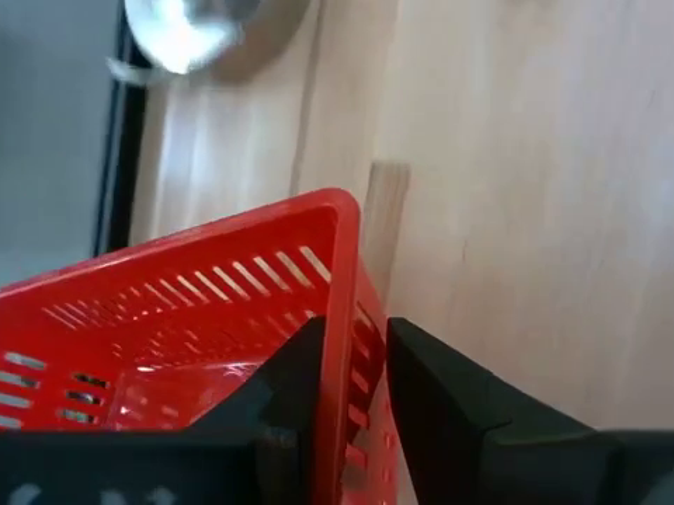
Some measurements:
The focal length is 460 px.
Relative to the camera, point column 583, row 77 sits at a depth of 8.4 inches.
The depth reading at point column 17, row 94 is 76.4 inches.
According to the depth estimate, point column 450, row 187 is 9.4 inches from the camera.
